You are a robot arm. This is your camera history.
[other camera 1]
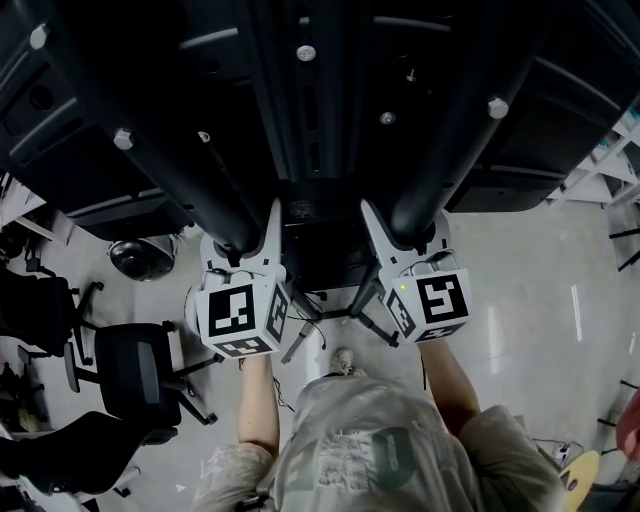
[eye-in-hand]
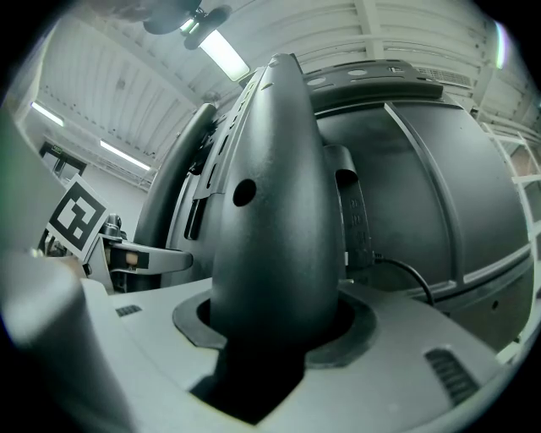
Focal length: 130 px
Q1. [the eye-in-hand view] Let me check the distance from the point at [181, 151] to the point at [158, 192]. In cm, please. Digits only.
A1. 8.1

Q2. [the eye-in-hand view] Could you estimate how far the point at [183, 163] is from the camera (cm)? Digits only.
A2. 18.2

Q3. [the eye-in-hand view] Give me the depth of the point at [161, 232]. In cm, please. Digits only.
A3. 14.5

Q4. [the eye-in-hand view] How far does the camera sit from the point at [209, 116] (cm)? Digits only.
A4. 23.1

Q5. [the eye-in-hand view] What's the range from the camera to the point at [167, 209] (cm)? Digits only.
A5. 15.7

